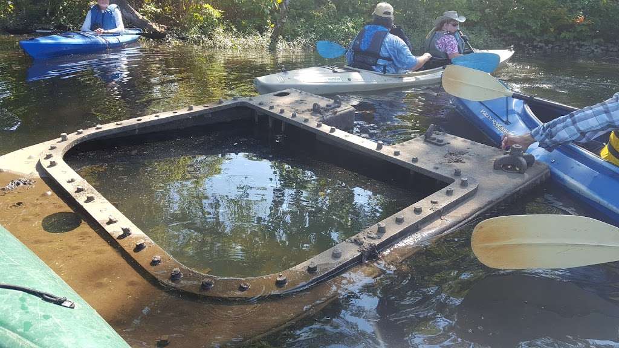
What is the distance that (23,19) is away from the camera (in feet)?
43.1

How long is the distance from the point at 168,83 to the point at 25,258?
22.0 feet

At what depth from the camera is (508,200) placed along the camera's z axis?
3.54m

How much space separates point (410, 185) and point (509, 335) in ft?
5.96

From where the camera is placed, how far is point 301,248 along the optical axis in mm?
3283

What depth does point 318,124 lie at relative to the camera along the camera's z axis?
185 inches

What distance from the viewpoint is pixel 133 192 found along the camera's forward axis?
3.96 m

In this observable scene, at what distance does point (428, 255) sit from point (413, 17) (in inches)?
514

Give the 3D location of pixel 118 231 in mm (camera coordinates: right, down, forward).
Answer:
(-1088, 329, 2779)

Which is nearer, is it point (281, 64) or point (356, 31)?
point (281, 64)

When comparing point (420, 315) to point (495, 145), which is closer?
point (420, 315)

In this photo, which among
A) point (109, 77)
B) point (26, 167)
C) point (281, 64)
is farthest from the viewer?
point (281, 64)

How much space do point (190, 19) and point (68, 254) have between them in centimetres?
1150

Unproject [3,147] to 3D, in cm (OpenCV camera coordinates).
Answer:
(-314, -28, 501)

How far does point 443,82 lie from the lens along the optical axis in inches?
200

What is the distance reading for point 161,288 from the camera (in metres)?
2.42

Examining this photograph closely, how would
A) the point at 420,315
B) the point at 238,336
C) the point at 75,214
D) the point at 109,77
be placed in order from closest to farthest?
the point at 238,336 < the point at 420,315 < the point at 75,214 < the point at 109,77

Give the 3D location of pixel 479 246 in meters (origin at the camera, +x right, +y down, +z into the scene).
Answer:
(1.00, 0.43, 2.85)

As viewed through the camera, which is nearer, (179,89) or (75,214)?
(75,214)

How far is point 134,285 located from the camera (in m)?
2.44

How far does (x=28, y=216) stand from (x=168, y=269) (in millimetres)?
1174

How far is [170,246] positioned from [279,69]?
22.7 feet

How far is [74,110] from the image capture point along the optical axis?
6.30 m
